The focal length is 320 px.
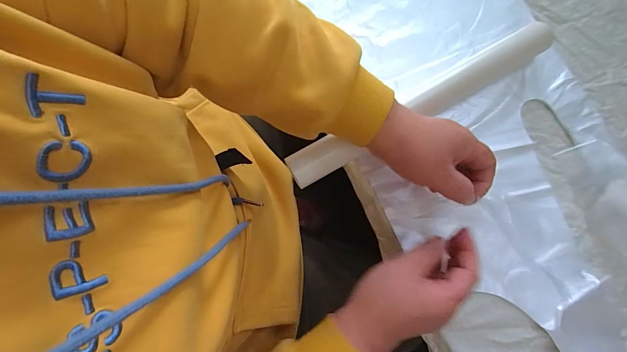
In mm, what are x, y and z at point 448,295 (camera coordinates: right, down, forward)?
(115, 102, 276)

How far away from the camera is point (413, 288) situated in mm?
282

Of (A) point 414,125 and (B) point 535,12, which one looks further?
(B) point 535,12

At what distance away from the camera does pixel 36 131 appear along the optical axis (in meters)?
0.148

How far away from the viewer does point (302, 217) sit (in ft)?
1.999

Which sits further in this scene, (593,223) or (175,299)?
(593,223)

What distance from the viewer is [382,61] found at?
416mm

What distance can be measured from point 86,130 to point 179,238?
0.086 m

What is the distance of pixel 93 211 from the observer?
0.592ft

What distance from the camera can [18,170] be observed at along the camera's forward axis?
0.472ft

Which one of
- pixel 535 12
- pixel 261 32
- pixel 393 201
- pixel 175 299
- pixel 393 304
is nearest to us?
pixel 175 299

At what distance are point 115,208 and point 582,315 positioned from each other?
0.451 meters

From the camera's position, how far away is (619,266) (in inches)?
14.35

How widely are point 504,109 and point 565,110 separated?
0.260 feet

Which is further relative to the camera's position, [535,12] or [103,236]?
[535,12]

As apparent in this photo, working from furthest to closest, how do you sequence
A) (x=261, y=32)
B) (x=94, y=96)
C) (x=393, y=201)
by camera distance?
1. (x=393, y=201)
2. (x=261, y=32)
3. (x=94, y=96)

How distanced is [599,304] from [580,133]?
7.75 inches

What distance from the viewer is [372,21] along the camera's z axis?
0.428 m

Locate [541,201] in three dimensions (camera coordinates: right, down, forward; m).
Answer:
(0.265, 0.029, 0.378)

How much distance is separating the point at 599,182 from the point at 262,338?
42.3 centimetres

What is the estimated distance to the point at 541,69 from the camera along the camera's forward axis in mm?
408

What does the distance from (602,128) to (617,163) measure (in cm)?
5.6

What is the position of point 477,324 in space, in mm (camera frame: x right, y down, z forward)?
(178, 162, 353)
